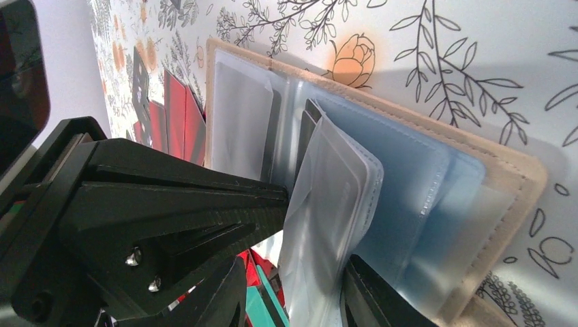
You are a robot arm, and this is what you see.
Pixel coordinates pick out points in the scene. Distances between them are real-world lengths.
As the crow flies, the spot at pixel column 33, row 112 to the spot at pixel column 157, row 274 is 2.9 in.
The vector from the spot at pixel column 244, row 75 to the spot at pixel column 356, row 157 has a length of 3.3 in.
The scene depth at the spot at pixel column 31, row 246 is 3.3 in.
The distance between the lens and the spot at pixel column 33, row 112 is 3.7 in.
